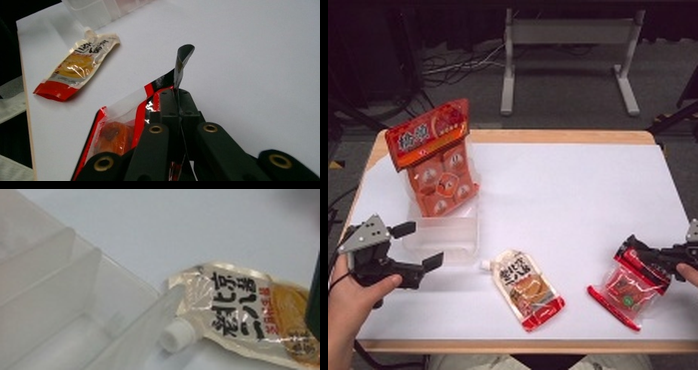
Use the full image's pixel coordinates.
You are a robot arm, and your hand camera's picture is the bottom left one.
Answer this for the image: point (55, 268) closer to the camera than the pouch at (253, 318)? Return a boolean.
True

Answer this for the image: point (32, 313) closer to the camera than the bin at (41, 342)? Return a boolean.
True

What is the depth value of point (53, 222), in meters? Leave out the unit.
0.233

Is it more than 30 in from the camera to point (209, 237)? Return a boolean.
False

